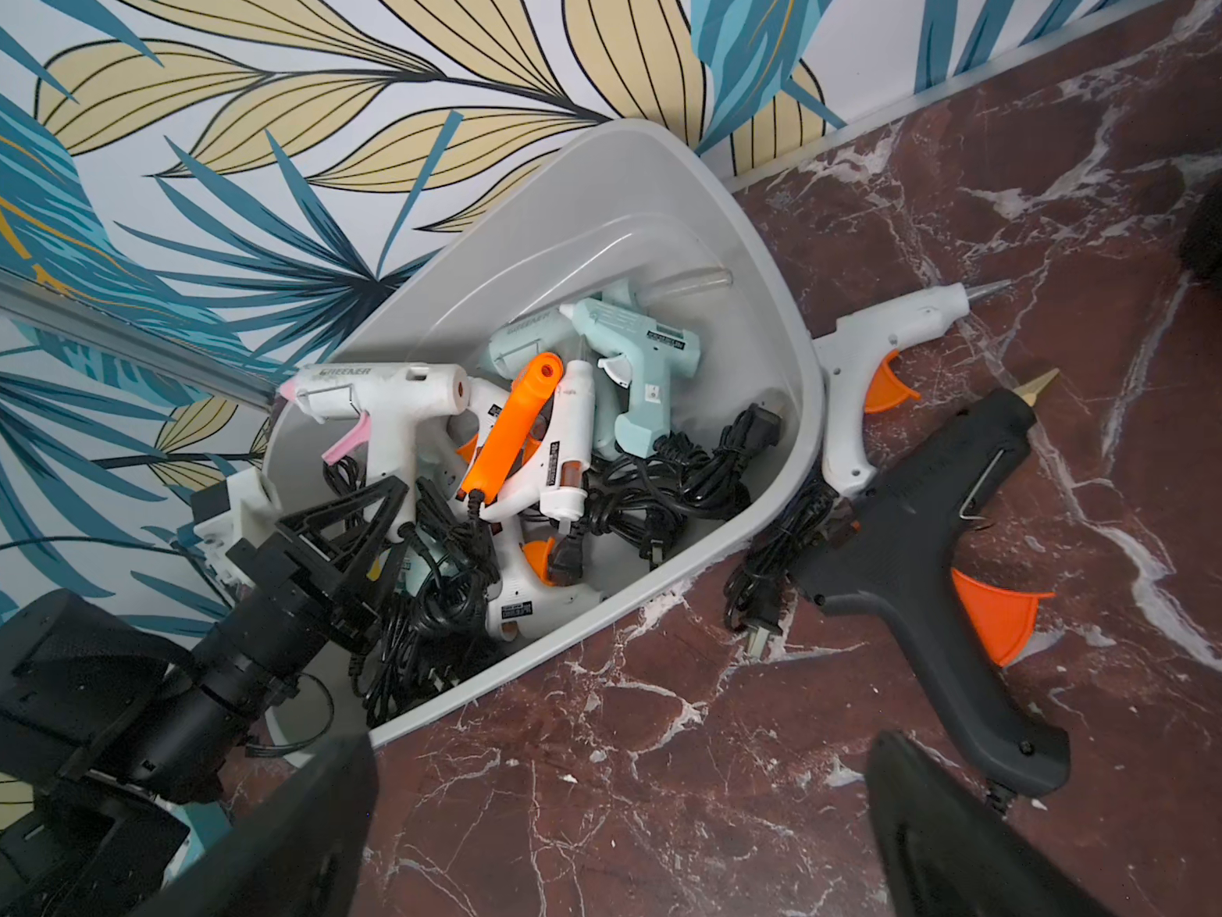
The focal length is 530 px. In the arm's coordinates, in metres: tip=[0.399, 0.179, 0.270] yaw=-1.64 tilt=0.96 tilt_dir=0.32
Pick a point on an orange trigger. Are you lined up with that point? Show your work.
Orange trigger: pixel (1000, 610)
Where the gripper would land, going straight down: (829, 723)
Offset right in the image ~ 0.091 m
Offset up in the image ~ 0.050 m
Image right, in the arm's axes = (cos(yaw), sin(yaw)) = (cos(-1.64), sin(-1.64)) = (-0.069, -0.998)
Image up, in the arm's axes = (-sin(yaw), cos(yaw)) = (0.998, -0.069)
Move = offset right * image right + offset up * image up = 0.091 * (-0.069, -0.998) + 0.050 * (0.998, -0.069) = (0.044, -0.094) m
New position = tip + move = (0.399, 0.179) + (0.044, -0.094) = (0.443, 0.085) m
Length of the move = sqrt(0.044**2 + (-0.094)**2) = 0.104 m
Lined up (within 0.02 m)? 0.104 >= 0.02, so no
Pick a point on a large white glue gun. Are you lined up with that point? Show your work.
Large white glue gun: pixel (381, 395)
Where the gripper would land, going straight down: (829, 723)
Offset right in the image ~ -0.321 m
Offset up in the image ~ 0.233 m
Image right, in the arm's axes = (cos(yaw), sin(yaw)) = (cos(-1.64), sin(-1.64)) = (-0.069, -0.998)
Image up, in the arm's axes = (-sin(yaw), cos(yaw)) = (0.998, -0.069)
Move = offset right * image right + offset up * image up = -0.321 * (-0.069, -0.998) + 0.233 * (0.998, -0.069) = (0.255, 0.304) m
New position = tip + move = (0.399, 0.179) + (0.255, 0.304) = (0.654, 0.483) m
Length of the move = sqrt(0.255**2 + 0.304**2) = 0.397 m
Lined up (within 0.02 m)? 0.397 >= 0.02, so no
